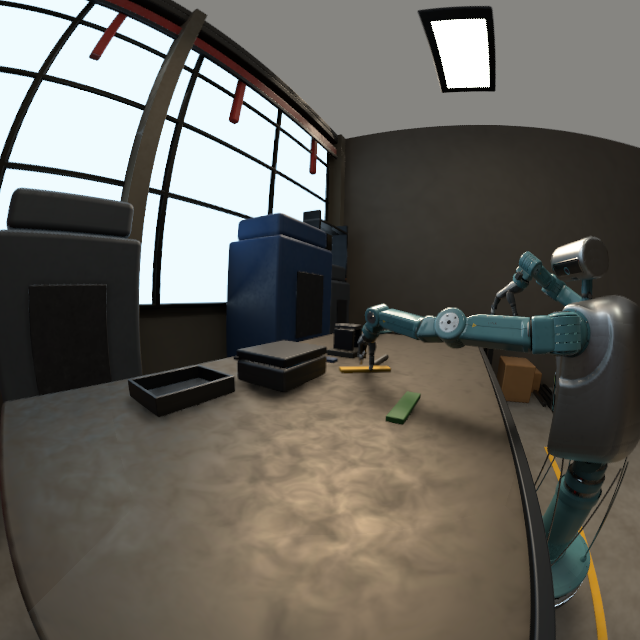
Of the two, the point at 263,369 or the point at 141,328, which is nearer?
the point at 263,369

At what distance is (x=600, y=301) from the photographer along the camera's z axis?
1.348 ft

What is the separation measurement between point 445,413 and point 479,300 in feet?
11.170

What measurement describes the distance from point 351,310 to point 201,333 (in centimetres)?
259.4

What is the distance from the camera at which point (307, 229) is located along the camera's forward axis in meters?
2.545

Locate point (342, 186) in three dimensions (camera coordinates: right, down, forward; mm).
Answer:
(374, -2216, 4177)

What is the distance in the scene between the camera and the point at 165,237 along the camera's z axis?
186.8 cm

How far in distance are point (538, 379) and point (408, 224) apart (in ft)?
9.514

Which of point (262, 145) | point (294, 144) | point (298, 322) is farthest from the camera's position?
point (294, 144)

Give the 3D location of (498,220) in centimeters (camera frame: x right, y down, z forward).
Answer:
(253.9, -141.5, 315.0)

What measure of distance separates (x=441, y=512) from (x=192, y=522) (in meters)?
0.331

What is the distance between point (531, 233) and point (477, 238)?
849 mm

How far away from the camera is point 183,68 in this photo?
5.037ft

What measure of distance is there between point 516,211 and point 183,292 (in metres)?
4.252

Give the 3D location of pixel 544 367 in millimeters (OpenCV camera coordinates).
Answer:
(3182, 673, 2934)

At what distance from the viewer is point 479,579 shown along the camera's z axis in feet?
0.528

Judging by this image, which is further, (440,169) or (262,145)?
(440,169)

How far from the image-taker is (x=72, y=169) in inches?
42.47

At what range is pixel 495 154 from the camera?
301.4 cm

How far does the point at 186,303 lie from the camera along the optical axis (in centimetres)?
209.4

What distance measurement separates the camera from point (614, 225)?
2.155m

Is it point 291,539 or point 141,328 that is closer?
point 291,539

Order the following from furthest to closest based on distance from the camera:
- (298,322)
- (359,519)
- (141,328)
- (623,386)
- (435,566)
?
1. (298,322)
2. (141,328)
3. (623,386)
4. (359,519)
5. (435,566)
